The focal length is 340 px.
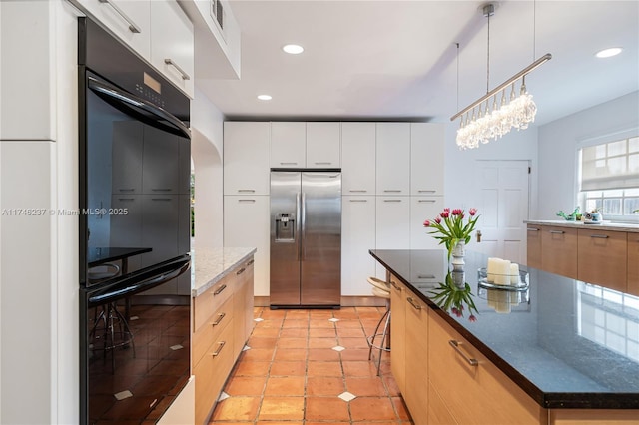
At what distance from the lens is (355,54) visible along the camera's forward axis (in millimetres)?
2742

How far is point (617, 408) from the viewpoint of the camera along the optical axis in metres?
0.69

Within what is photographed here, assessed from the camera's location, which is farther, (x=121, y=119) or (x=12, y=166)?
(x=121, y=119)

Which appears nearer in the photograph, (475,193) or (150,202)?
(150,202)

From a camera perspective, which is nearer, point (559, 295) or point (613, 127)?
point (559, 295)

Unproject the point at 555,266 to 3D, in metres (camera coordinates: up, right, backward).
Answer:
(-0.63, 2.75, -4.00)

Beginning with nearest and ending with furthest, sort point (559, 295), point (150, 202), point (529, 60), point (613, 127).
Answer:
point (150, 202)
point (559, 295)
point (529, 60)
point (613, 127)

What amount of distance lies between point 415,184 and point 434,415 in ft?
11.2

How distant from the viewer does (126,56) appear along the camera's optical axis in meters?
0.98

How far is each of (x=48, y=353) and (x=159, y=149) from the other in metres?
0.69

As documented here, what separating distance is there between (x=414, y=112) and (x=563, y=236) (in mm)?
2260

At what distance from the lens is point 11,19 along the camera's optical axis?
2.44 ft

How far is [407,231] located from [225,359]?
3003mm

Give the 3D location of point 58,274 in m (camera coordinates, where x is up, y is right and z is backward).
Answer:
(-0.14, -0.59, -0.78)

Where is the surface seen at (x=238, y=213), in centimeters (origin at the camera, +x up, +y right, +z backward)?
(-2, -106, -446)

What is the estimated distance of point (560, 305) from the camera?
1303 millimetres

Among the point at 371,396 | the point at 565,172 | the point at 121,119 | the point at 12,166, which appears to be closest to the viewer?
the point at 12,166

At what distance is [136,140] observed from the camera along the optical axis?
3.39 feet

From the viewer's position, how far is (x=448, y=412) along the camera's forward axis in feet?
4.30

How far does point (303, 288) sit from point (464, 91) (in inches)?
117

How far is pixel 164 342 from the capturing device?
1.27 metres

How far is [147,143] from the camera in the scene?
1109mm

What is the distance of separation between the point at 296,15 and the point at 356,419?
2.54 metres
